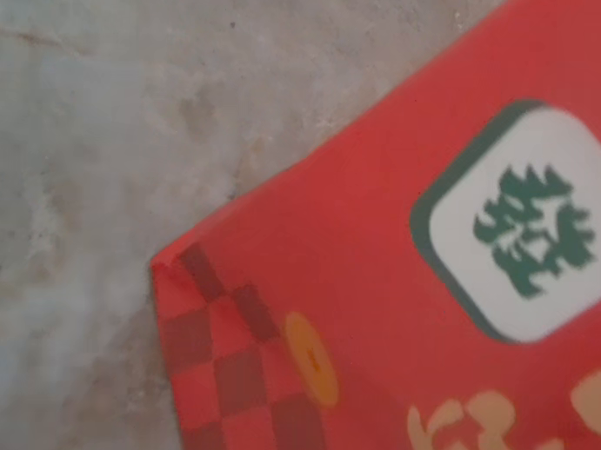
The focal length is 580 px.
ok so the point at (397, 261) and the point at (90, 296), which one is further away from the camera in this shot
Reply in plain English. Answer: Out of the point at (397, 261) and the point at (90, 296), the one further from the camera is the point at (90, 296).
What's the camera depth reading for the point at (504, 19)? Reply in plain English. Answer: The photo places the point at (504, 19) at a depth of 2.6 inches.
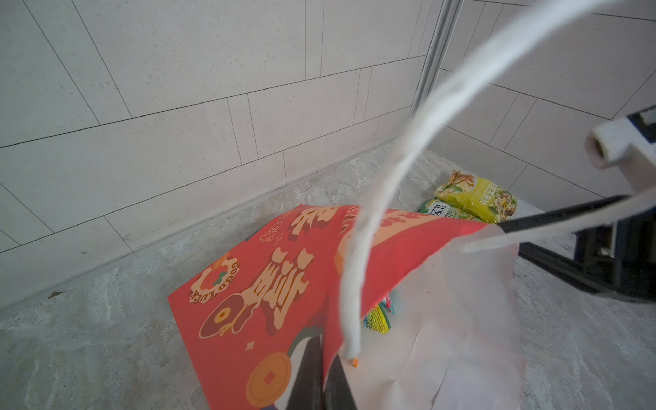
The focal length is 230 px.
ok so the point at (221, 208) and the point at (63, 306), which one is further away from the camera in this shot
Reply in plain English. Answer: Out of the point at (221, 208) and the point at (63, 306), the one further from the camera is the point at (221, 208).
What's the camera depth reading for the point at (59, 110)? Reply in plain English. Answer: The photo places the point at (59, 110) at a depth of 11.3 inches.
